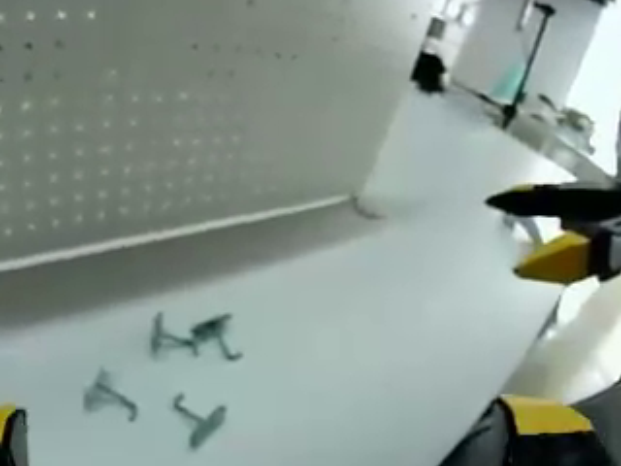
Find how much deeper the spot at 208,311 is than the spot at 105,350 in this image. I need it in centimetres.
Answer:
8.2
Say how far the spot at 121,152 is from the spot at 105,350. I need it in centimetres.
Answer:
18.9
How far off is the spot at 464,245 from the spot at 208,311, in centimetres?
Answer:
49.0
Pick the nearer of the spot at 76,437 and the spot at 555,162.
Answer:
spot at 76,437
Quick one: depth of the spot at 226,350, in centimetres?
Answer:
37.2
Is the spot at 121,152 less than 81cm out from the lens?
Answer:
Yes.
The spot at 555,162 from the spot at 76,437, distance, in centimetres?
Answer:
347.9
